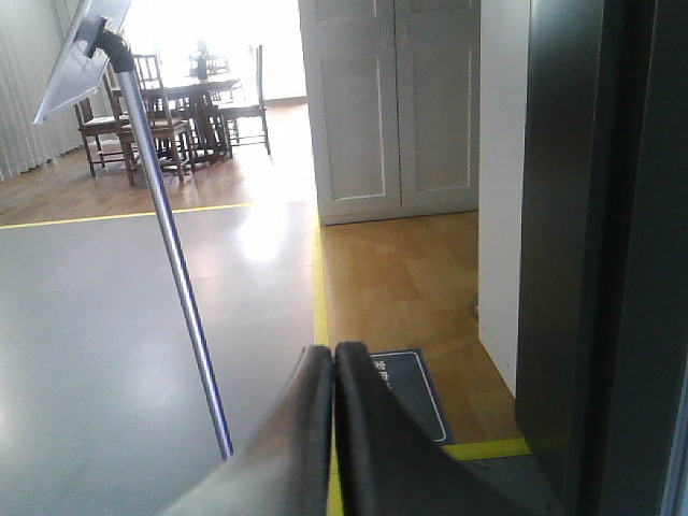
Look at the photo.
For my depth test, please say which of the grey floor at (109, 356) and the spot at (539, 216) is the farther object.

That's the grey floor at (109, 356).

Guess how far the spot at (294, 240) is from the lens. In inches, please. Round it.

About 109in from the camera.

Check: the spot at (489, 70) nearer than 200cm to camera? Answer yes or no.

yes

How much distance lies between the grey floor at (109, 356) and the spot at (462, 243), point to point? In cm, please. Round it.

They're about 159cm apart.

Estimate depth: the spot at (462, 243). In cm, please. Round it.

Looks like 251cm.

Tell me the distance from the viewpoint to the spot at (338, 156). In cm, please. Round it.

The camera is 282cm from the spot at (338, 156).

